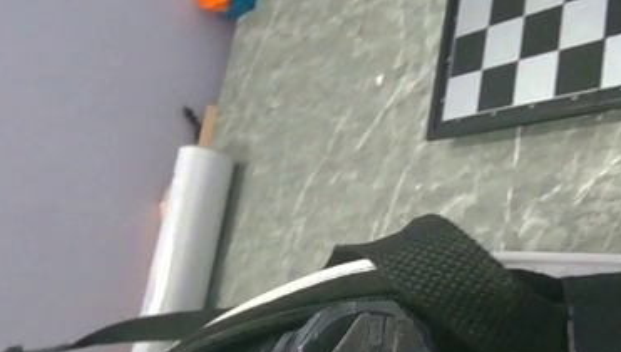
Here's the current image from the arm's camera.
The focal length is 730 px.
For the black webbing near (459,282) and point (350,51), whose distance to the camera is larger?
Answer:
Point (350,51).
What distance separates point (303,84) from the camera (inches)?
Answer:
Approximately 31.8 in.
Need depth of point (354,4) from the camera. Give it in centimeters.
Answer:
It's roughly 76.7 cm from the lens.
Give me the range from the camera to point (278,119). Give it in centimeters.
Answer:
Somewhere near 82.6 cm.
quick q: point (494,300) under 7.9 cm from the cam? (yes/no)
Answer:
No
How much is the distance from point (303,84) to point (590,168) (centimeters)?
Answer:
Close to 39.9 cm.
